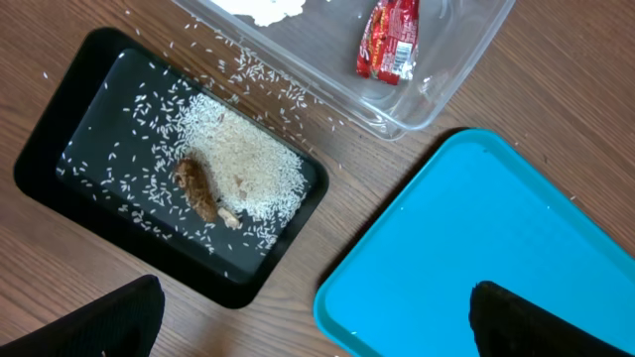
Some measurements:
the black tray at pixel [84, 120] horizontal side vs hand	Left.
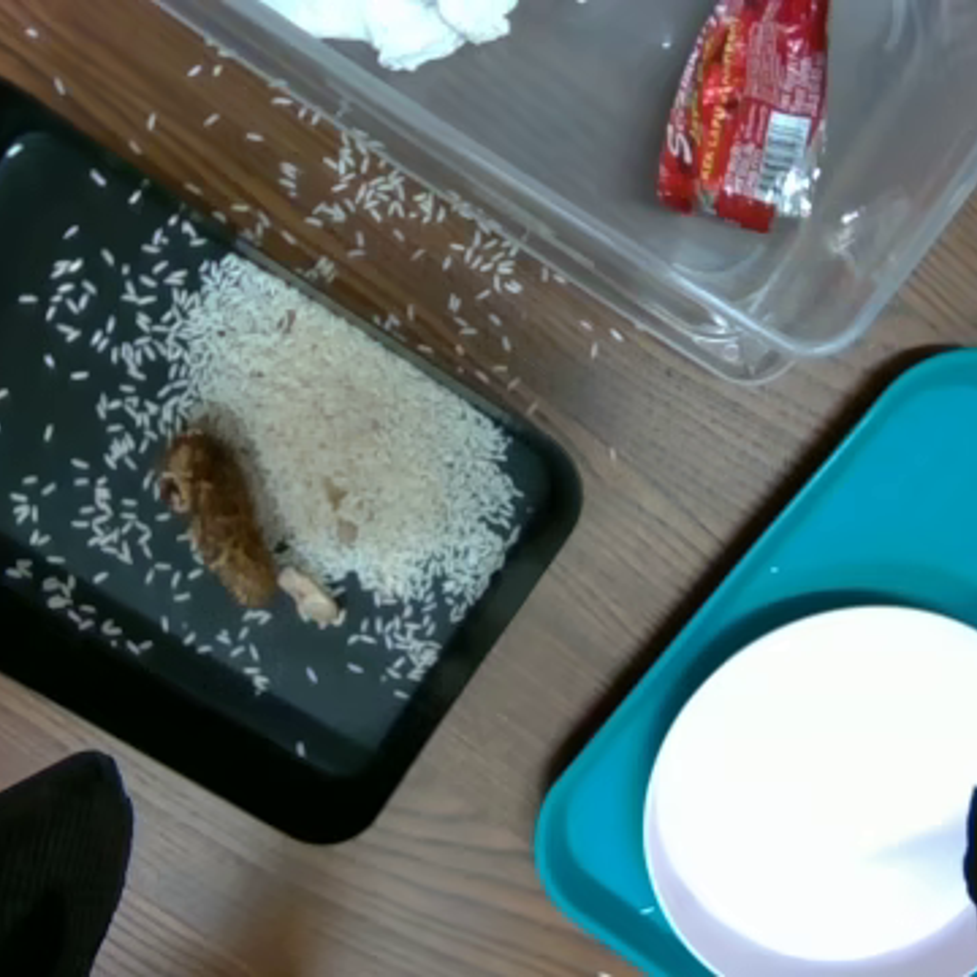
the red wrapper at pixel [747, 109] horizontal side vs hand	Right.
